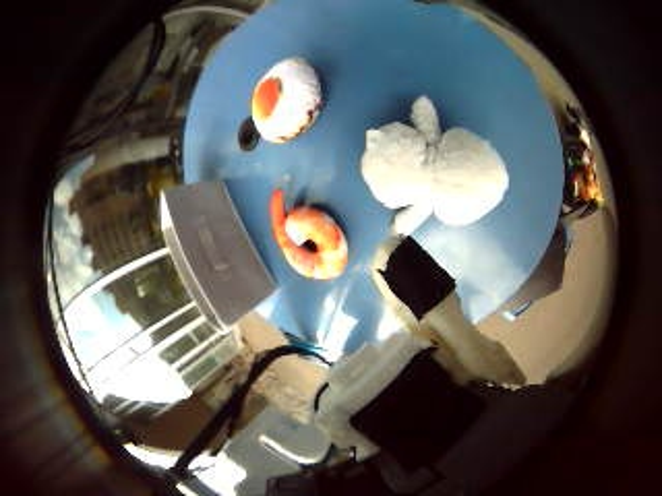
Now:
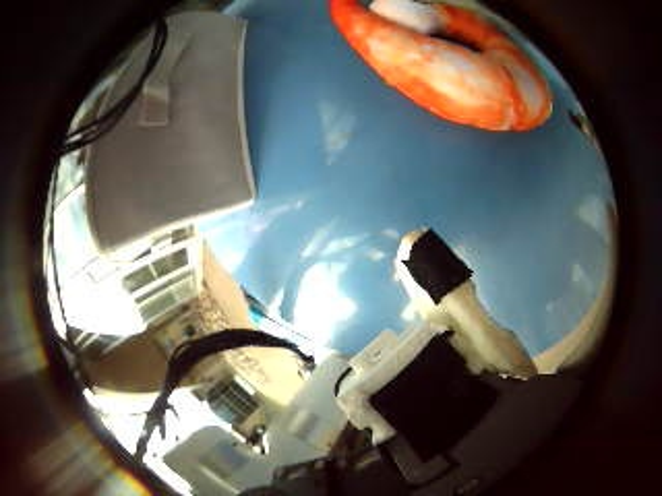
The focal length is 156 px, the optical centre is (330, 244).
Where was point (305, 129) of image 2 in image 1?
[284, 261]
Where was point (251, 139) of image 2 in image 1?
[265, 262]
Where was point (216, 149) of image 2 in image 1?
[254, 273]
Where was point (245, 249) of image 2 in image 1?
[277, 305]
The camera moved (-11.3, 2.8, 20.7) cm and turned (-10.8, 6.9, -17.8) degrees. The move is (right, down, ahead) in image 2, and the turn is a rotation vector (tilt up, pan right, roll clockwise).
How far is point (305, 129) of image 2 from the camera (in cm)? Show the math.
Same point in image 1: (284, 261)
Lens distortion: too large to triangulate
Estimated depth ~ 10.1 cm
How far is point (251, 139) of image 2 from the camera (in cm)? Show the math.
Same point in image 1: (265, 262)
Lens distortion: too large to triangulate
Estimated depth ~ 12.7 cm
